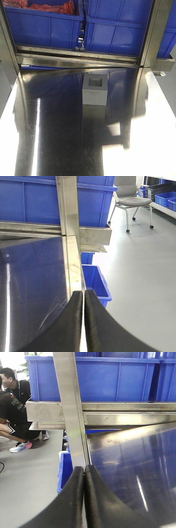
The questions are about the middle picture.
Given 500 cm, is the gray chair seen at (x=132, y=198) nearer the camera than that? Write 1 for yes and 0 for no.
1
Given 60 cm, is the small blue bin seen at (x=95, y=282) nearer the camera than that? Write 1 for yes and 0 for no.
0
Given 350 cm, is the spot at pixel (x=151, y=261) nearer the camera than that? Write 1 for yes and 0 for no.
1
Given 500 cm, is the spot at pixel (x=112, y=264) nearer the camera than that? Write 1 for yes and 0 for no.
1
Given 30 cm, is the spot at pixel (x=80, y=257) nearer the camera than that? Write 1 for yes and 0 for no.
0
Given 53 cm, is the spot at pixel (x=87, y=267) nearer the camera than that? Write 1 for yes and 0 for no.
0
